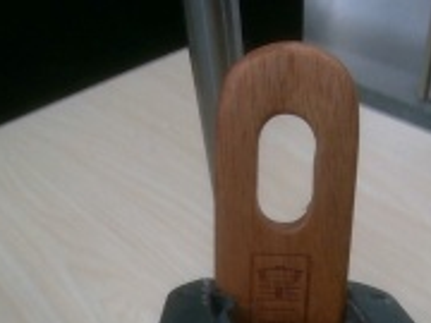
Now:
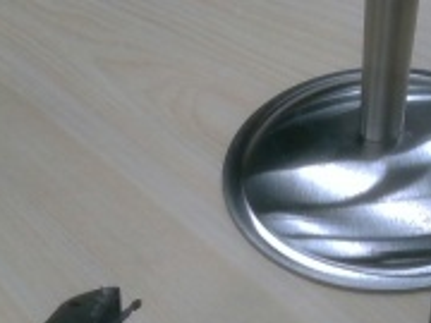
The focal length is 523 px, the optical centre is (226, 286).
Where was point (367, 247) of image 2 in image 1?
out of view
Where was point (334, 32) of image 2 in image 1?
hidden
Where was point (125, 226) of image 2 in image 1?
out of view
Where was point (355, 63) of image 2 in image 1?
hidden
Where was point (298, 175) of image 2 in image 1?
out of view
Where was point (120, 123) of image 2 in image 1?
out of view
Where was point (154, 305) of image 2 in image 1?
out of view
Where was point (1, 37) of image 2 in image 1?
out of view
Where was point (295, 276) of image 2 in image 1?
out of view
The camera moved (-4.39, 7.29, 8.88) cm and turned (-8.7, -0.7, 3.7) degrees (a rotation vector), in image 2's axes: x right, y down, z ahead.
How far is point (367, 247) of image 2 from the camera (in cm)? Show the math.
In image 1: out of view, so can't triangulate
Depth by eye ≈ 22.0 cm
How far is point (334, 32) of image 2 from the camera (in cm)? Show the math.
In image 1: hidden, so can't triangulate
Depth by eye ≈ 31.6 cm
